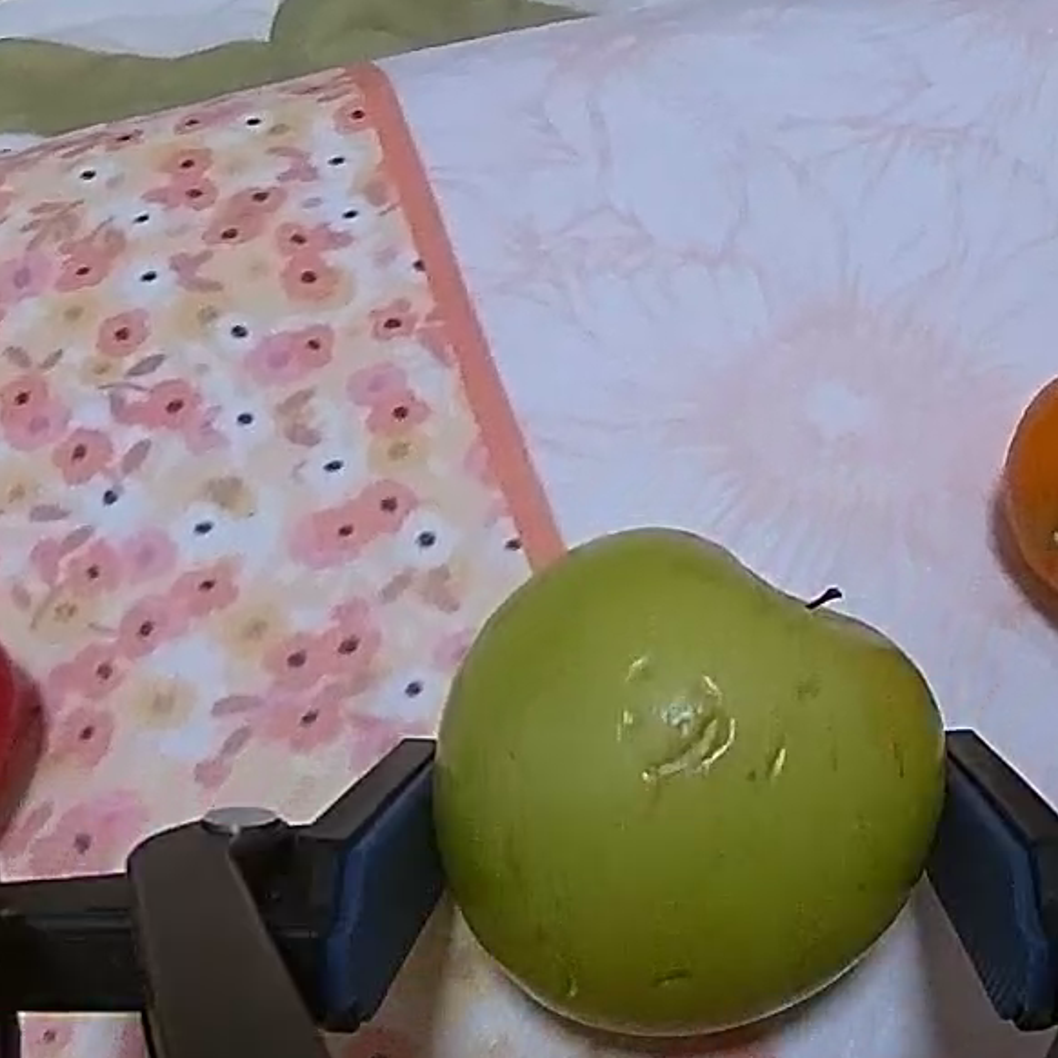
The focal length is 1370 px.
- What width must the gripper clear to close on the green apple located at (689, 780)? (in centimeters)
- 5.0 cm
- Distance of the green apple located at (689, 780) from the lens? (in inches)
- 4.8 in
